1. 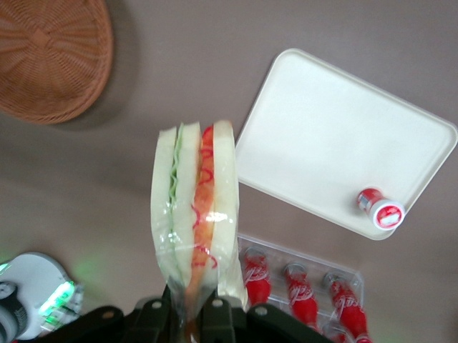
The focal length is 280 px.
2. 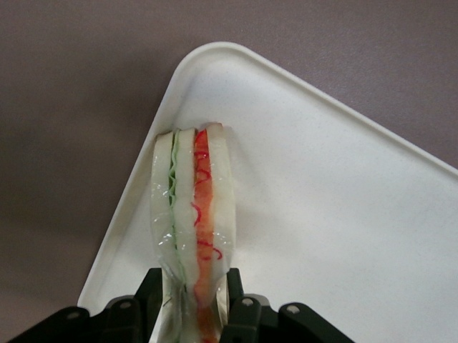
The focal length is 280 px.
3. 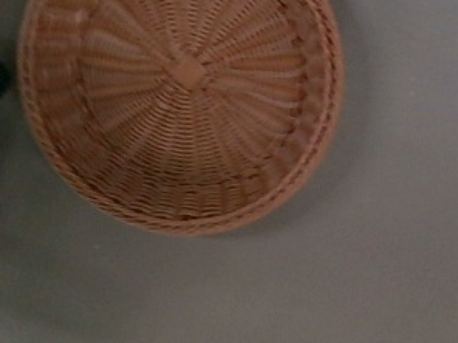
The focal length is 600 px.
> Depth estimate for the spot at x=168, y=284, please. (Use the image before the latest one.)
About 14.6cm
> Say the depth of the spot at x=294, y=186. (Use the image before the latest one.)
About 20.4cm
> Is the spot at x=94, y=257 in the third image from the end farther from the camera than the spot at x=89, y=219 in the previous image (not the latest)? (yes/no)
Yes
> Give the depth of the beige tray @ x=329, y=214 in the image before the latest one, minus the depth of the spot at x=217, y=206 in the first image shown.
5.1cm
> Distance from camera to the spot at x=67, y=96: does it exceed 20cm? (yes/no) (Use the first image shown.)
Yes
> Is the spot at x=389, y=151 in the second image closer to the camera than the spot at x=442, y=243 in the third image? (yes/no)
Yes
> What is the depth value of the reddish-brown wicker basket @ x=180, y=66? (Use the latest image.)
About 57.8cm
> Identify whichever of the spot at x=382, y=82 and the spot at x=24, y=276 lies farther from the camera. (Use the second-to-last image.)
The spot at x=24, y=276
